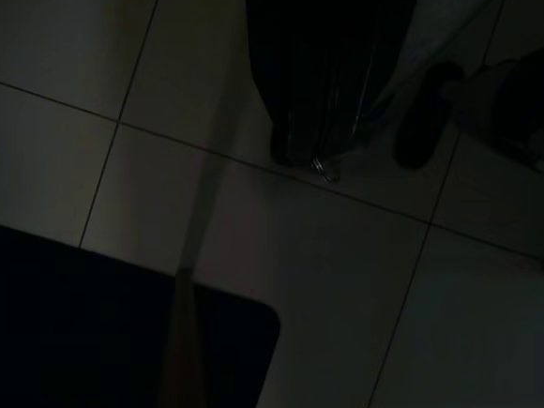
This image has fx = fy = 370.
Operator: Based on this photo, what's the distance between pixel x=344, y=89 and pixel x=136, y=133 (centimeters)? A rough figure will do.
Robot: 66 cm
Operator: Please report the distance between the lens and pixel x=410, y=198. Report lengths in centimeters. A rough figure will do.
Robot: 68 cm
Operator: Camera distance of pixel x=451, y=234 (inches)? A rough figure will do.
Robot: 27 in
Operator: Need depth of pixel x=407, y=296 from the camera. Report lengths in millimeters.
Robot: 706 mm
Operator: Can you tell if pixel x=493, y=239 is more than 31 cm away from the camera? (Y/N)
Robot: Y
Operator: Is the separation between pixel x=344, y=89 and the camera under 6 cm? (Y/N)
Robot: N
